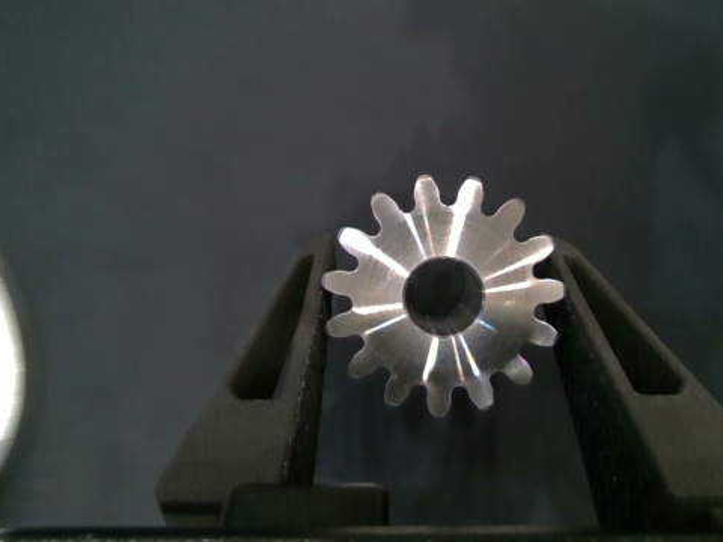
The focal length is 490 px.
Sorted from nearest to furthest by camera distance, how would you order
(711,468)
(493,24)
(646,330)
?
1. (711,468)
2. (646,330)
3. (493,24)

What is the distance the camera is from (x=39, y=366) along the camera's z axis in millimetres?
178

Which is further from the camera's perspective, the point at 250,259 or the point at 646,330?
the point at 250,259

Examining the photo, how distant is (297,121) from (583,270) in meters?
0.108

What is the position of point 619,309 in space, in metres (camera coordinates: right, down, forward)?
(0.049, 0.007, 0.089)

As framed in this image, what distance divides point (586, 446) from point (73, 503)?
0.591ft

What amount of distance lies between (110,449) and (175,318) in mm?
54

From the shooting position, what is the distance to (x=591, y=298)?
0.312ft

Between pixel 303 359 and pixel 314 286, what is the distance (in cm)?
2.0

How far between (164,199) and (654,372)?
154mm

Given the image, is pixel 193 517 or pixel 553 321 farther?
pixel 553 321

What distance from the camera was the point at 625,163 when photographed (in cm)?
15.9

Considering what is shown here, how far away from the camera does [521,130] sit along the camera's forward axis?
0.527 ft

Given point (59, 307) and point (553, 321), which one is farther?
point (59, 307)

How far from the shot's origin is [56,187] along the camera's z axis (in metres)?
0.173

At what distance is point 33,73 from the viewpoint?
6.71 inches

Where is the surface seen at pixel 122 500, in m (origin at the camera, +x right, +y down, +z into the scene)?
(-0.086, 0.083, 0.180)

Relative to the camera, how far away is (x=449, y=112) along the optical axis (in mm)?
162

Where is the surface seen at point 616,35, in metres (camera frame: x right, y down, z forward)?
(0.085, -0.078, 0.156)

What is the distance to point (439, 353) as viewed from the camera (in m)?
0.096

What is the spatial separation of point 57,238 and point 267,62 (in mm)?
94

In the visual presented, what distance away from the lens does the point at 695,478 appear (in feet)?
0.201

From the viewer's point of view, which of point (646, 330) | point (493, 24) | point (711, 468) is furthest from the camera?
point (493, 24)
